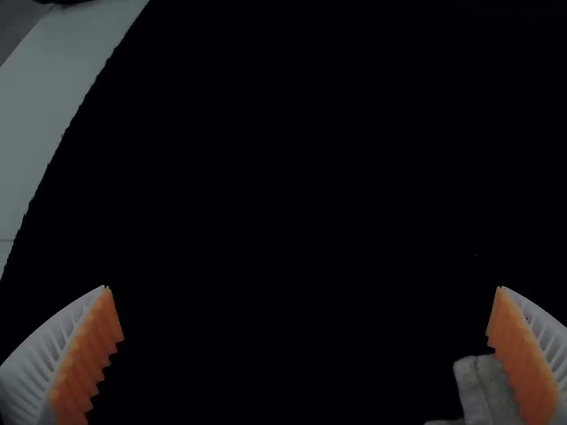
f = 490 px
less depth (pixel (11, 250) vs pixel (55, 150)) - Pixel (11, 250).
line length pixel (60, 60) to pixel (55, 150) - 0.18 metres.
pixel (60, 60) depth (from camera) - 0.49 metres.
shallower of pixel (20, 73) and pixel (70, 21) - Pixel (20, 73).
